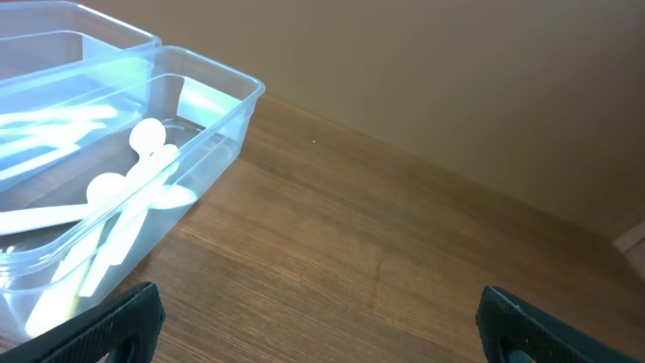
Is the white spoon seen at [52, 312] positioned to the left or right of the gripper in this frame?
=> left
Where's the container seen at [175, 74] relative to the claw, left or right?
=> left
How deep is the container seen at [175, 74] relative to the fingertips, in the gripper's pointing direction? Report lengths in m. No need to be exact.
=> ~0.35 meters
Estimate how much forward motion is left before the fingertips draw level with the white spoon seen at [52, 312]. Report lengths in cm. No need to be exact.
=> ~8 centimeters
